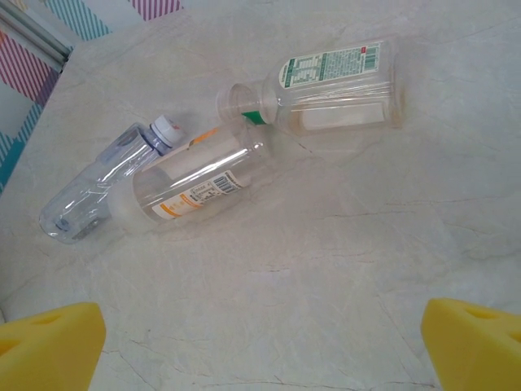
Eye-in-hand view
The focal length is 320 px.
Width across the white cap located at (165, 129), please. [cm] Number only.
2.1
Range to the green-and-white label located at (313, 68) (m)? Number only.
0.244
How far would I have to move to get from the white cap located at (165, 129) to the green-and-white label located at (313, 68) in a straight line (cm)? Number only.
16.5
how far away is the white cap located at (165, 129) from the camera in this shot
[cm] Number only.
33.1
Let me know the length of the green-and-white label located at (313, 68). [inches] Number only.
3.0
